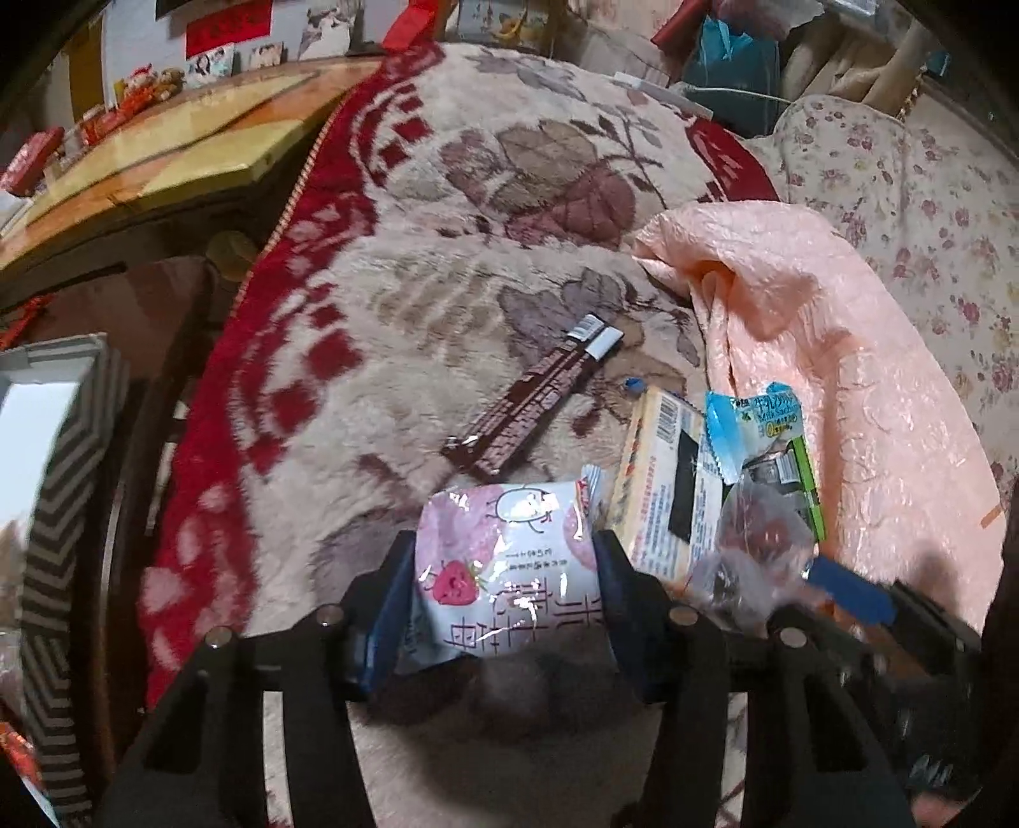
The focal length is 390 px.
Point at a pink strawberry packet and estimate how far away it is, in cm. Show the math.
Pixel: (504, 561)
Opposite edges: (416, 582), (594, 559)
Size in pixels = √((594 - 416)² + (582 - 559)²) = 179 px
Physical size ≈ 5.0 cm
Depth = focal length · physical size / size in pixels = 390 · 5.0 / 179 = 10.9 cm
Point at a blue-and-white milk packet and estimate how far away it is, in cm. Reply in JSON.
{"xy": [755, 427], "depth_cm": 17.4}
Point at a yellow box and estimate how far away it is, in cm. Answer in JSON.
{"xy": [656, 485], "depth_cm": 16.0}
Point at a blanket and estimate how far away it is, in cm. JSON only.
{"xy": [395, 331], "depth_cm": 19.5}
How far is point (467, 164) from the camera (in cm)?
26.2
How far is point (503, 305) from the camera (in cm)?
22.1
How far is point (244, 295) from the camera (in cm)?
20.7
